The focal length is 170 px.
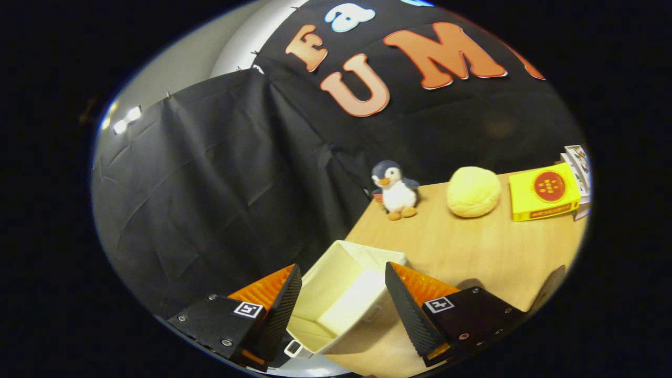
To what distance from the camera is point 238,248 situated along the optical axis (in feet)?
2.244

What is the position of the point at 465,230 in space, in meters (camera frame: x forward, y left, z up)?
(0.377, -0.341, -0.110)

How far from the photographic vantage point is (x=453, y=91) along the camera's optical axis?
0.376m

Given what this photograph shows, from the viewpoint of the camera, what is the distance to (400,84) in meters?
0.495

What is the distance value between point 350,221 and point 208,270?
913mm

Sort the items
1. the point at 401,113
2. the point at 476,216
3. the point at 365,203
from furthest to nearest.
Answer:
the point at 365,203
the point at 401,113
the point at 476,216

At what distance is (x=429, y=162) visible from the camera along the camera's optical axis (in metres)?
0.677

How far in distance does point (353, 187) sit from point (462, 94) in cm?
84.9

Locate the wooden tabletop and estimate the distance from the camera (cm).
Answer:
[462, 252], 33.4 cm

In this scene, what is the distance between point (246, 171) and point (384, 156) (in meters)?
0.714

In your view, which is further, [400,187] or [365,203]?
[365,203]

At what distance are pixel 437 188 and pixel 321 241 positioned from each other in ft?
2.296

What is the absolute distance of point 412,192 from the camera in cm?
57.0

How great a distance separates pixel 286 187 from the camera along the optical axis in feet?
2.927

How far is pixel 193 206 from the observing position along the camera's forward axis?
595 millimetres

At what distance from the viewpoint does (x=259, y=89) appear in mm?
799

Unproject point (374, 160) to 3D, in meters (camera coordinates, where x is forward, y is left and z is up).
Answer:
(0.915, -0.181, 0.221)

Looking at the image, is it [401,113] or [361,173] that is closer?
[401,113]
